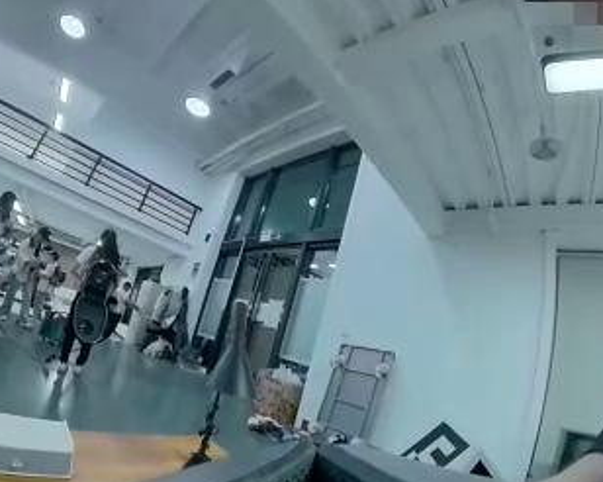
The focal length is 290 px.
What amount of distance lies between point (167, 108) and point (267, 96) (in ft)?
6.431

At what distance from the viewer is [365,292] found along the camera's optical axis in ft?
10.149

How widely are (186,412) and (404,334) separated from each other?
2.217 m

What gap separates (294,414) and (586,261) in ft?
10.852

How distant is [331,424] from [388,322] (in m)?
1.181

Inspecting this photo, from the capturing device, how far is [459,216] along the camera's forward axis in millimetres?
2795

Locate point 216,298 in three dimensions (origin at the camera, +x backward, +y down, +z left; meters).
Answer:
(-5.196, 1.018, 1.558)

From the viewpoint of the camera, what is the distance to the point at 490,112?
1.722m

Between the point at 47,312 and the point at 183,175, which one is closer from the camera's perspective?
the point at 47,312

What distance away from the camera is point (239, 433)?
2244mm

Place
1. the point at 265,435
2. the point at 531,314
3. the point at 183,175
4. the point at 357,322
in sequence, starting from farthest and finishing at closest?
the point at 183,175 > the point at 357,322 > the point at 265,435 > the point at 531,314

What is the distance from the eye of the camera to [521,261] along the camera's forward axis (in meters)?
2.276

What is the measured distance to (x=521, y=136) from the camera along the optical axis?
1.765 m

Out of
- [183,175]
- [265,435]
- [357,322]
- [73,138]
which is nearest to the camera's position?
[265,435]

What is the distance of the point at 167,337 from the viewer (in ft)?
15.886

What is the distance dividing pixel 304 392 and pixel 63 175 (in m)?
5.281

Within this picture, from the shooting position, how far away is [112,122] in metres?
4.998

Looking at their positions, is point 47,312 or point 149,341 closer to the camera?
point 47,312

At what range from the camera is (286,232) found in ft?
15.816

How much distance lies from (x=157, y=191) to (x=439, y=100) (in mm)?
5255

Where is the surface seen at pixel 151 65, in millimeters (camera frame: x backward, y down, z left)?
(-4253, -2839, 2325)

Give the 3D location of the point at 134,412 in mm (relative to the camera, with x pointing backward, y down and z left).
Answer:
(-1993, 1355, 1418)

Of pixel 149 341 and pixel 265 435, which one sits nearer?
pixel 265 435
